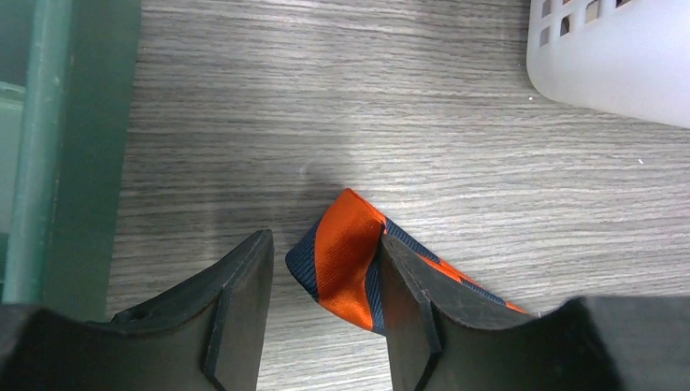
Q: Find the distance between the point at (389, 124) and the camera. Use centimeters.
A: 16.0 cm.
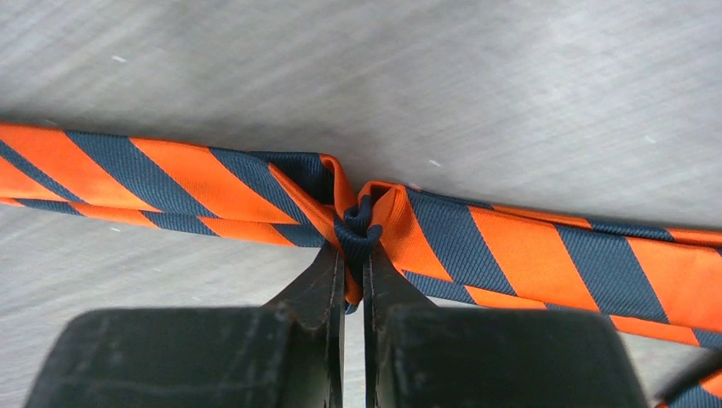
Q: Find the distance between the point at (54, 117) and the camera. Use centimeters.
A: 13.7 cm.
